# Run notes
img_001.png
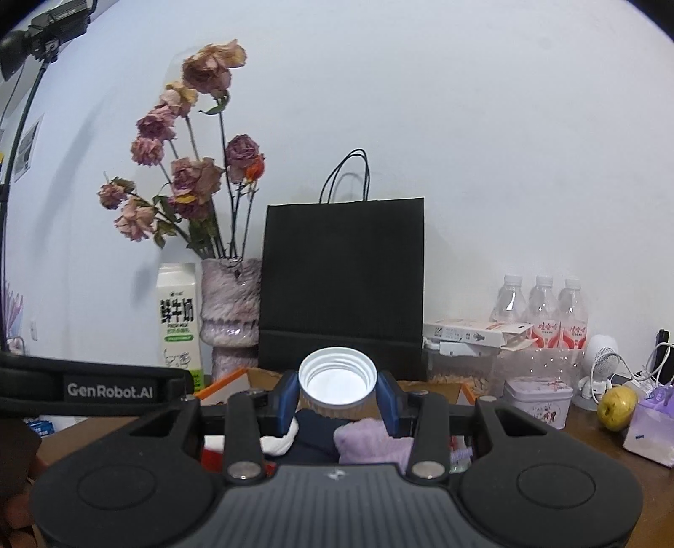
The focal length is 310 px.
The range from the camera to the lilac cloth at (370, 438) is 269 mm.
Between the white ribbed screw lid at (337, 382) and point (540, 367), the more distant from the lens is point (540, 367).
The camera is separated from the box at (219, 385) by 385 mm.
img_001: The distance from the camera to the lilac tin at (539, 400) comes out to 367 mm.
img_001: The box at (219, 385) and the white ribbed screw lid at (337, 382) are 299 mm apart.
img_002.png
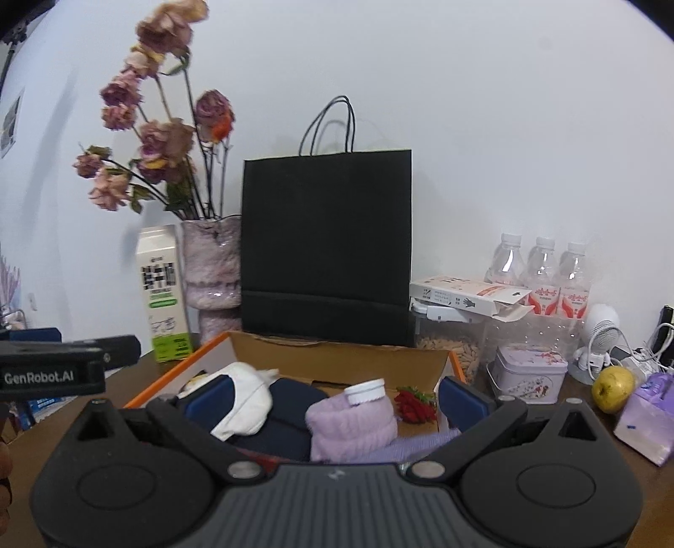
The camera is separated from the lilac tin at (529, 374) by 363 mm.
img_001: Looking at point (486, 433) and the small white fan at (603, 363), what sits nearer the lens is point (486, 433).
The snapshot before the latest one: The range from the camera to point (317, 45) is 535 mm.
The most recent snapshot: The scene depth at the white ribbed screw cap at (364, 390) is 293 mm.
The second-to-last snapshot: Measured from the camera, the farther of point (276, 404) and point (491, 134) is point (491, 134).
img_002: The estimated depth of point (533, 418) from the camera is 75 mm.
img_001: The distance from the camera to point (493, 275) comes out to 501 mm.
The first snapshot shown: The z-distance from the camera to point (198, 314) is 510 mm.
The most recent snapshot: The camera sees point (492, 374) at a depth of 426 mm.
